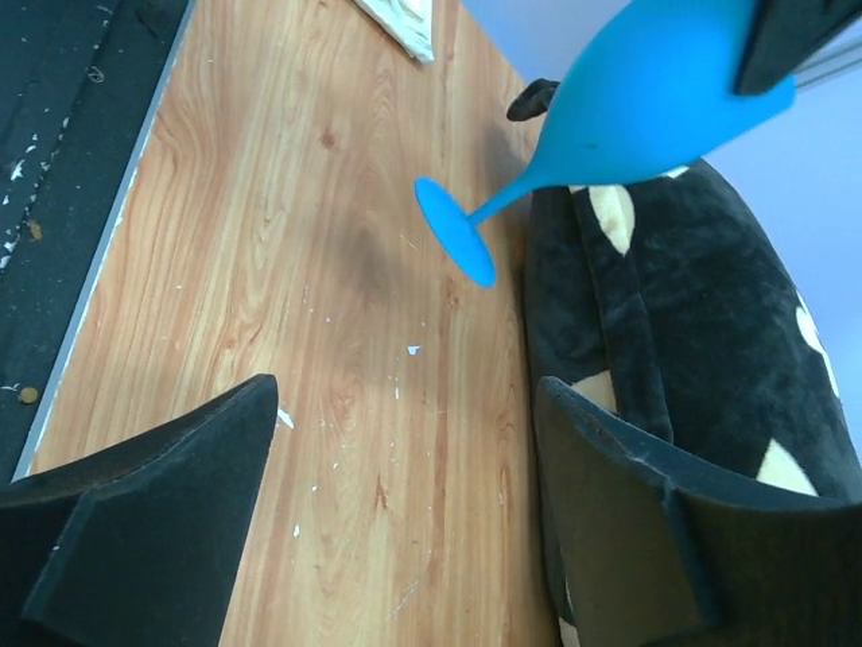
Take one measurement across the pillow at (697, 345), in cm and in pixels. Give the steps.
Real span ≈ 25.6 cm
Endpoints: (531, 377), (813, 323)
Apparent span = √((813 - 531)² + (377 - 323)²) = 287 px
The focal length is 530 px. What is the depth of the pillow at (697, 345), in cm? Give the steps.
Distance from the camera = focal length · real span / apparent span = 530 · 25.6 / 287 = 47.3 cm
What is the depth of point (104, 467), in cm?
8.1
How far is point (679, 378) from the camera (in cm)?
42.2
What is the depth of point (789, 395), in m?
0.412
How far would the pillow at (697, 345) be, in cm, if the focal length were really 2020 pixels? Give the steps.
Distance from the camera = focal length · real span / apparent span = 2020 · 25.6 / 287 = 180.2 cm
